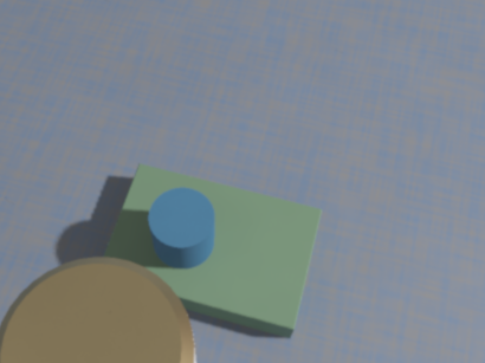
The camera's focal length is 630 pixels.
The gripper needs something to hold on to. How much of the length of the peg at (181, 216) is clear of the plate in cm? About 3 cm.
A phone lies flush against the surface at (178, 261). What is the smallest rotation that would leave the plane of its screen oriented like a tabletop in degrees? About 90°.
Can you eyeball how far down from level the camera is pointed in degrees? About 61°.
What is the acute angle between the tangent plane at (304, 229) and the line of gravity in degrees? About 90°.
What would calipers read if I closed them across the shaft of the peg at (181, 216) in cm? About 3 cm.
